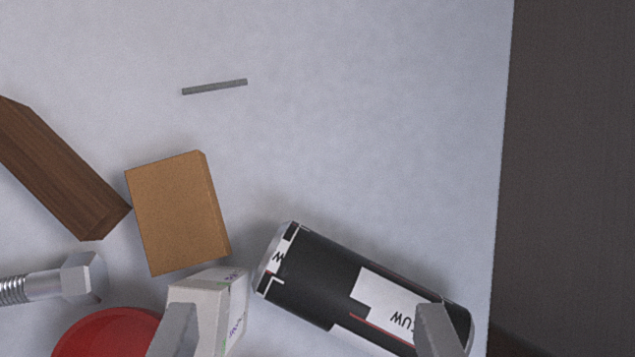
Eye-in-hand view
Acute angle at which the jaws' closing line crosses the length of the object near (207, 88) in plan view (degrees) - 9 degrees
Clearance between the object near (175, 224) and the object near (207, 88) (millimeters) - 45 mm
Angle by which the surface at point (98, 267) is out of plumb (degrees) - 0 degrees
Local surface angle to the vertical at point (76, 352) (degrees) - 13 degrees
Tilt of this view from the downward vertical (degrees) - 6 degrees
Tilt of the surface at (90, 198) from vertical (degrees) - 90 degrees
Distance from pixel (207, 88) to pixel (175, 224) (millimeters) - 101 mm
